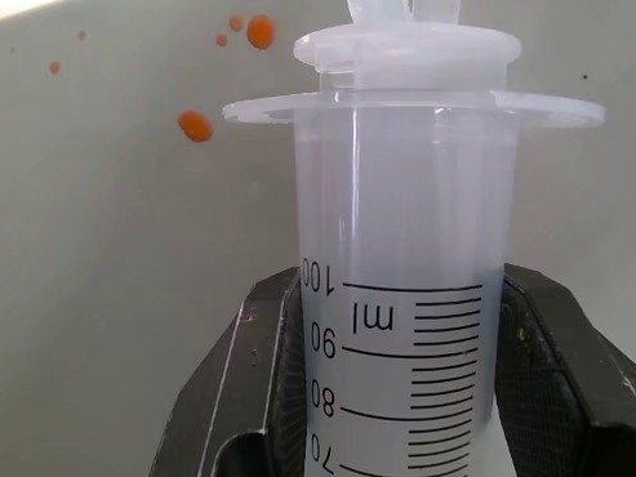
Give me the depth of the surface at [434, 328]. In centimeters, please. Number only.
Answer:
7.5
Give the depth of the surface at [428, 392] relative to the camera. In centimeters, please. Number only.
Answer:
7.7
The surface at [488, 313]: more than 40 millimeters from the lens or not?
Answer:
Yes.
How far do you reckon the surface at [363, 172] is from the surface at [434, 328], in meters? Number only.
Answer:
0.025
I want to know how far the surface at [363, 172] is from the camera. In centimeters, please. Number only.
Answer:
7.5
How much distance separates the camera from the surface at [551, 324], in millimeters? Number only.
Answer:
68
